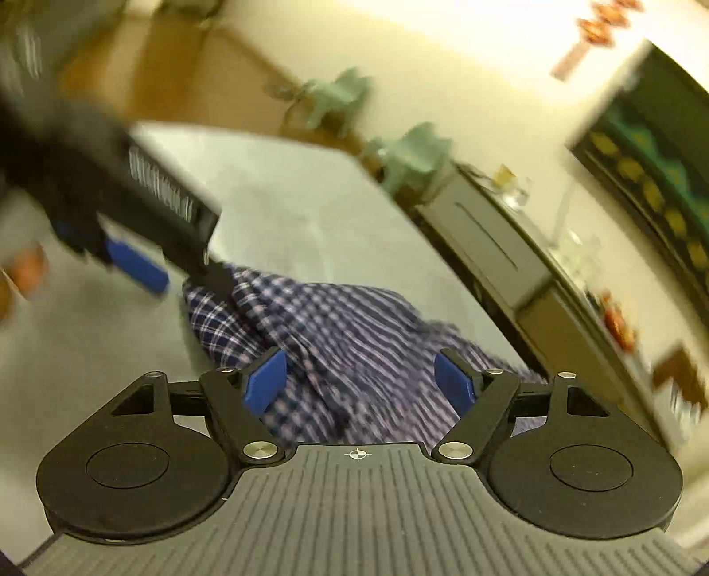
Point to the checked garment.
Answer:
(336, 328)

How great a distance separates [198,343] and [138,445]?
25.8 centimetres

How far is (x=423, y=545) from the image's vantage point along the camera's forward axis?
0.041m

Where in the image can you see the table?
[288, 199]

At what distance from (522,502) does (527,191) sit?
1.763m

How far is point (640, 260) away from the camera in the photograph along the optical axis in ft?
3.745

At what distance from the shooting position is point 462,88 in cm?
165.3

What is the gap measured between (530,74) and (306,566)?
2046 mm

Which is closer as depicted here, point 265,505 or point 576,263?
point 265,505

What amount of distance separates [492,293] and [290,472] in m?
1.474

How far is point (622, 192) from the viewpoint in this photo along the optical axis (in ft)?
3.697

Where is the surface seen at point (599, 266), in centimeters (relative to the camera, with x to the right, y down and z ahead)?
(114.3, -11.9, 129.2)

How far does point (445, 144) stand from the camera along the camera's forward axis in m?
1.780

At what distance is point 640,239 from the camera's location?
3.704 ft

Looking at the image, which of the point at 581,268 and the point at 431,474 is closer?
the point at 431,474

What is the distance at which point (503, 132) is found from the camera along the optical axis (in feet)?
5.062

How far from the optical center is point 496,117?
5.093ft

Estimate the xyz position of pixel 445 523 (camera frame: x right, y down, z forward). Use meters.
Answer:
(0.014, 0.039, 0.045)
